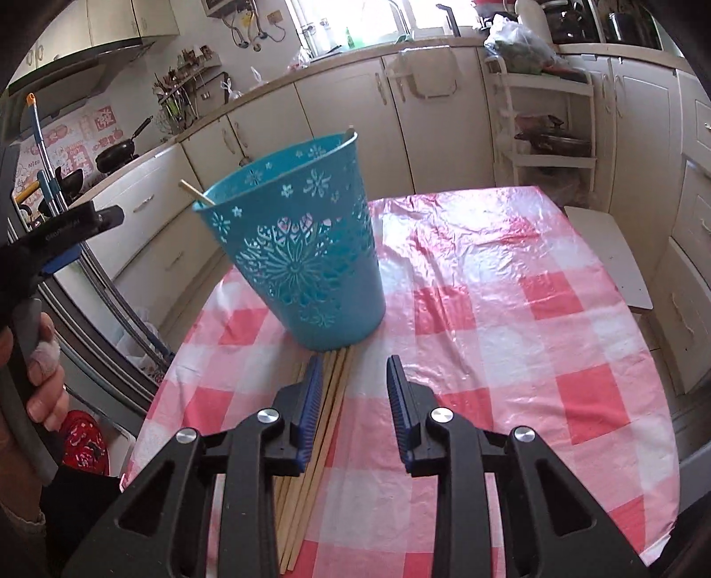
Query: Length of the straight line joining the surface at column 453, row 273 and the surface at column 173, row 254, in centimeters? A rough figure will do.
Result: 132 cm
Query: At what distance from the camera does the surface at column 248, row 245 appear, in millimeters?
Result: 155 mm
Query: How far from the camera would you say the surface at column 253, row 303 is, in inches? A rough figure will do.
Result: 13 in
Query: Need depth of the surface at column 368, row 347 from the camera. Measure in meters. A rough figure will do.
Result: 0.23 m
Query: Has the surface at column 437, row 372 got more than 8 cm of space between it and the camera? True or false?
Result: True
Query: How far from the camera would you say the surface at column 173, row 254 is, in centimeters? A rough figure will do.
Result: 112 cm
